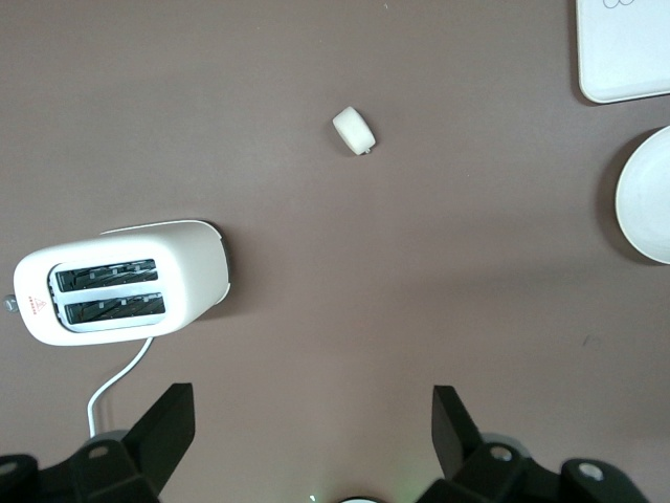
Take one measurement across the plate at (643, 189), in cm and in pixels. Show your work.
Real size ≈ 15.4 cm
Edges: (642, 143), (642, 254)
Apparent size = 254 - 143 = 111 px
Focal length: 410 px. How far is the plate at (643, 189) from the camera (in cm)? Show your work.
Distance from the camera = focal length · real size / apparent size = 410 · 15.4 / 111 = 56.9 cm
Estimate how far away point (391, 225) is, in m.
0.602
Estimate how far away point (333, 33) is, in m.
0.561
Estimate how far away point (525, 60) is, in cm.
55.2
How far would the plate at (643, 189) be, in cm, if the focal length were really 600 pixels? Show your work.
Distance from the camera = focal length · real size / apparent size = 600 · 15.4 / 111 = 83.2 cm
